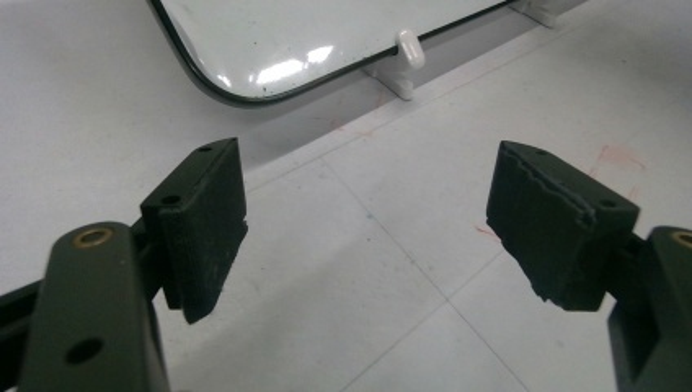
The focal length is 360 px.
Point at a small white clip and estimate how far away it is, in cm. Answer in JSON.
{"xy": [390, 69], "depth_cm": 21.0}
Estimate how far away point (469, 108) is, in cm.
22.3
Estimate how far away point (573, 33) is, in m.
0.295
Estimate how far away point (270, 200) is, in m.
0.168
